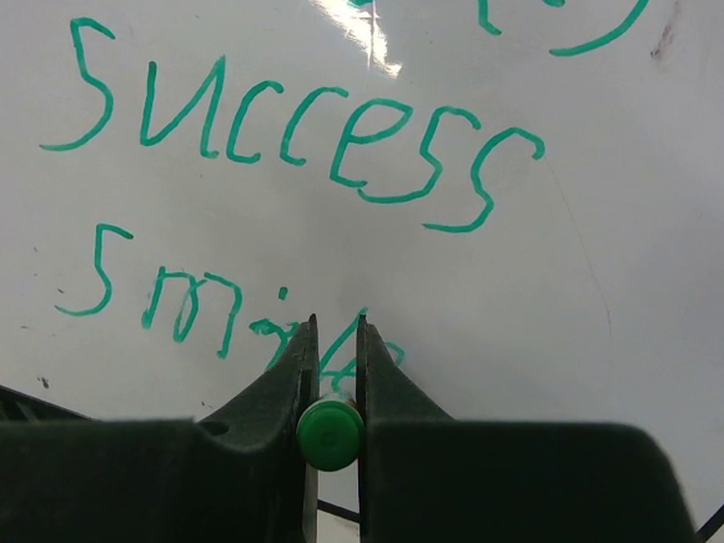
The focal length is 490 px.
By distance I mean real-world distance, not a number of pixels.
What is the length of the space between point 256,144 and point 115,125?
0.169 ft

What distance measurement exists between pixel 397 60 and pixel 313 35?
0.090ft

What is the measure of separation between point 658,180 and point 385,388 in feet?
0.396

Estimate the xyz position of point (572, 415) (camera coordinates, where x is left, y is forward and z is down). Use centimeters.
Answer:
(-8.4, 19.4, 5.7)

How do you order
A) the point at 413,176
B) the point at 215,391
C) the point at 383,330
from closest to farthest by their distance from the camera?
the point at 413,176
the point at 383,330
the point at 215,391

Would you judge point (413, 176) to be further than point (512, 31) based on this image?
Yes

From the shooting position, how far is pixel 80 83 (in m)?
0.167

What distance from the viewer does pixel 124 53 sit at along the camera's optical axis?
0.161 m

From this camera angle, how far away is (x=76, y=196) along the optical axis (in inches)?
7.27

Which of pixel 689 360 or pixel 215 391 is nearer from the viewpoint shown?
pixel 689 360

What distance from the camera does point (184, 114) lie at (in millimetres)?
167

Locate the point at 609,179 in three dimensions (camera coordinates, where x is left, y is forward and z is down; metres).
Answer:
(-0.081, 0.159, -0.030)

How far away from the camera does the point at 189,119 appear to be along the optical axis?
16.7 cm

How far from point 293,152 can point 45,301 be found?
0.422ft

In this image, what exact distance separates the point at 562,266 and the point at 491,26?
8.3 centimetres

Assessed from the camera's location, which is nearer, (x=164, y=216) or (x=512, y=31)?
(x=512, y=31)

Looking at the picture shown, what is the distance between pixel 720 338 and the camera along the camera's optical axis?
6.90 inches

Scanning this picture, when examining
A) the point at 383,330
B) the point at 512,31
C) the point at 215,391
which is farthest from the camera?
the point at 215,391

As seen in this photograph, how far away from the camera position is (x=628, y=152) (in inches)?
6.10

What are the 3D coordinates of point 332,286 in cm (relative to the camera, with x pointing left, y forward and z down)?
(1.1, 18.6, 0.6)

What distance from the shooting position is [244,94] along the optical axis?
162mm

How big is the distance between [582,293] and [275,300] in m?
0.114

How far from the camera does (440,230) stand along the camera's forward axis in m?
0.172
